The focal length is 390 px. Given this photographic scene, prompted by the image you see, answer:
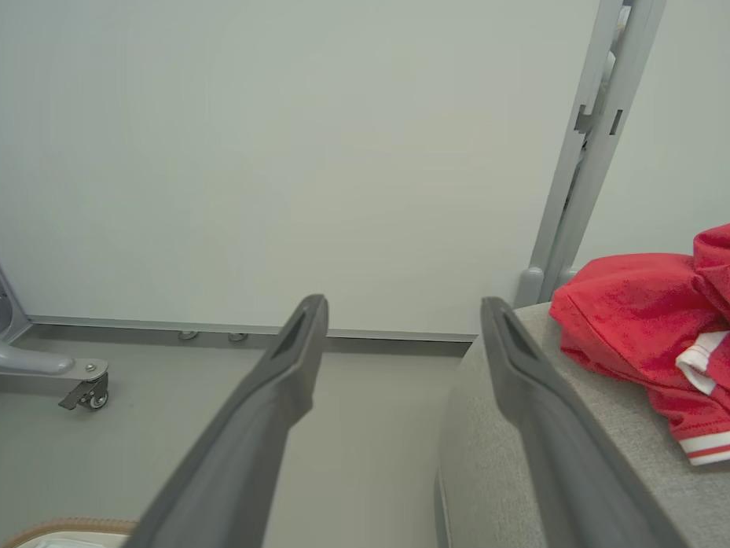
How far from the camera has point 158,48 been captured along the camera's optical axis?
514mm

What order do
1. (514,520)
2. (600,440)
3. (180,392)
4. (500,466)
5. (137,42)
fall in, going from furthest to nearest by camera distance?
(180,392)
(137,42)
(500,466)
(514,520)
(600,440)

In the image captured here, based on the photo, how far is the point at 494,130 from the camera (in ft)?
1.798

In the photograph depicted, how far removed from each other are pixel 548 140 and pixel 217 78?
47.8 centimetres

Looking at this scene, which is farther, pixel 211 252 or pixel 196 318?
pixel 196 318

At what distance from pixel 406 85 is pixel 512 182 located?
0.217m

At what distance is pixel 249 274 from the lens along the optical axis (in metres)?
0.695

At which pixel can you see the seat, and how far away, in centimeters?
(509, 465), 28.5 centimeters

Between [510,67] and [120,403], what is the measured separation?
0.831 meters

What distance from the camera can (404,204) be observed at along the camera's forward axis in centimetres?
61.3

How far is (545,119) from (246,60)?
1.389 ft

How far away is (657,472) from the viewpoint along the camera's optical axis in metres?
0.222

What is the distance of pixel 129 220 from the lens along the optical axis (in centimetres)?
64.9

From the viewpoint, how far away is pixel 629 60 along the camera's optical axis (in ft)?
1.619

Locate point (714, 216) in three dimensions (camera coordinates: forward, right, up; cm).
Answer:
(59.1, 58.5, 9.6)

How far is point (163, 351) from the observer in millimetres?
804

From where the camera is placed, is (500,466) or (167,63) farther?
(167,63)

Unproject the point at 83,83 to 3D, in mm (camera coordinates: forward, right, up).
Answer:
(541, -388, 263)
